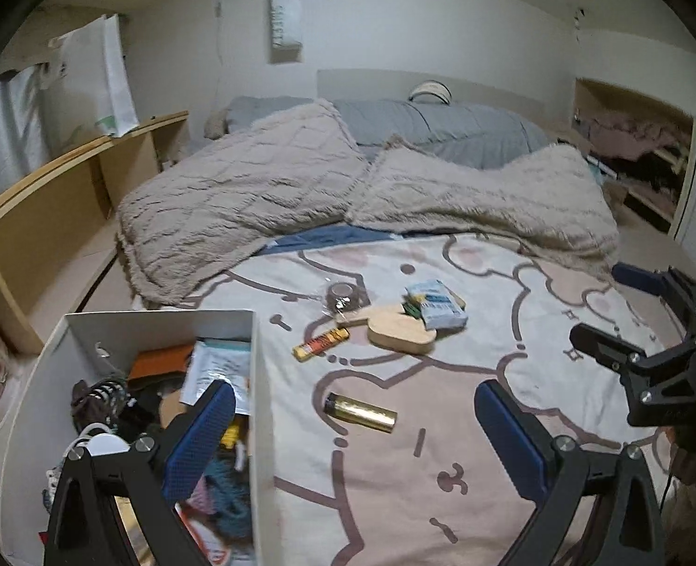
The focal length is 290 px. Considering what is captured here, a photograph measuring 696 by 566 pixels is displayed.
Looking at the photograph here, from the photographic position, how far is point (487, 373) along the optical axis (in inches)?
12.56

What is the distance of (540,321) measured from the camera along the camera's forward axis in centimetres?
38.0

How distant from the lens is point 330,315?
41.4 centimetres

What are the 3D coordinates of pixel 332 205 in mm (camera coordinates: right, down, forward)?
(-36, -179, 650)

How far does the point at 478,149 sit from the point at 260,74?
886 mm

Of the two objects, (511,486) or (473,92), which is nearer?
(511,486)

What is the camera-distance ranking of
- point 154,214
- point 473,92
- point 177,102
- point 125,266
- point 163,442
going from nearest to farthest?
point 163,442
point 154,214
point 125,266
point 177,102
point 473,92

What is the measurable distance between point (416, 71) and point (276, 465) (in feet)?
4.441

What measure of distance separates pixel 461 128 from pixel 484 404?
0.974 m

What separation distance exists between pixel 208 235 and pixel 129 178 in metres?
0.636

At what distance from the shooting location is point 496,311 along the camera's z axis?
0.404 metres

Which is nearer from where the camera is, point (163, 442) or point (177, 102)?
point (163, 442)

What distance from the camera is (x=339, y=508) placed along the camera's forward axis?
0.668 feet

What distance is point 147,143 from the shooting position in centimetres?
69.4

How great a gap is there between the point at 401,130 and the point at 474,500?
92.7 centimetres

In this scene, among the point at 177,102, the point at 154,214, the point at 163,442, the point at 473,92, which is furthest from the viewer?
the point at 473,92

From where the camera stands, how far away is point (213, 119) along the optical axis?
775mm

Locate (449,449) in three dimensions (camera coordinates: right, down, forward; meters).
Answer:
(0.105, 0.170, 0.248)

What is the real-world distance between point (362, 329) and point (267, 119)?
2.047ft

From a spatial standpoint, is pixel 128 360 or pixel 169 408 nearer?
pixel 169 408

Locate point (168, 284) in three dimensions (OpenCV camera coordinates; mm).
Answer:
(-302, -2, 419)

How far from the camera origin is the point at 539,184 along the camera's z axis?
0.596m

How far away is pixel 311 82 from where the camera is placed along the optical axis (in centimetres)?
95.6
